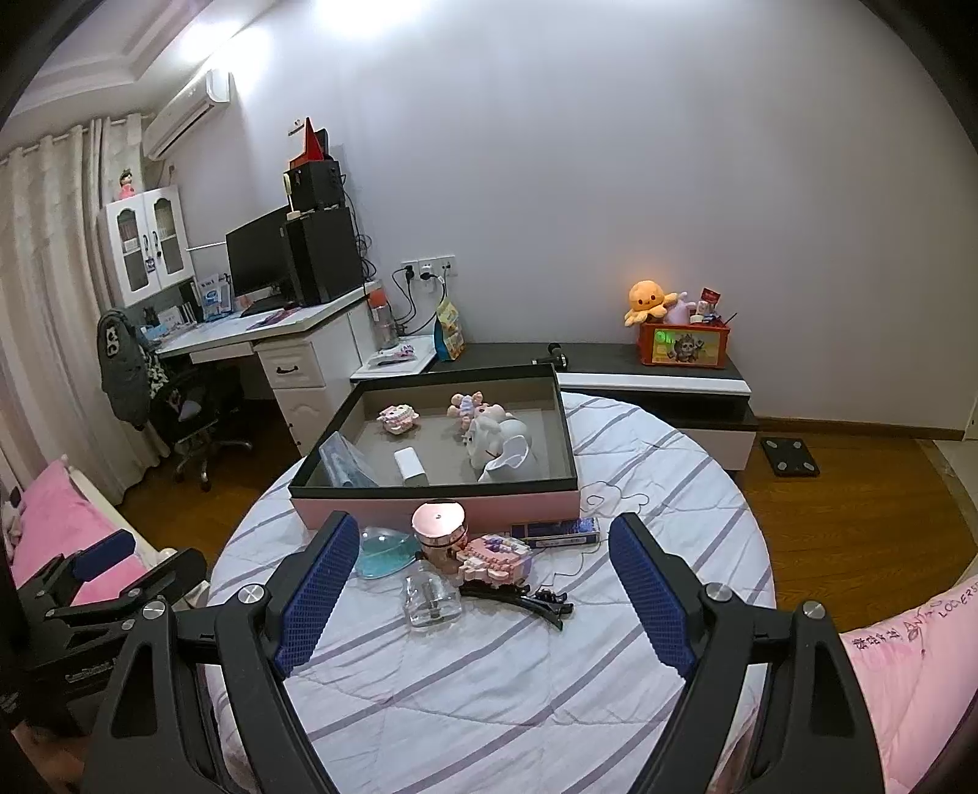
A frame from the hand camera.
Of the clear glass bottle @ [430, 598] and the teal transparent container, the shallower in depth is the clear glass bottle.
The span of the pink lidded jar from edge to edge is 3.8 cm.
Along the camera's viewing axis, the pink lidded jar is 29.0 cm out.
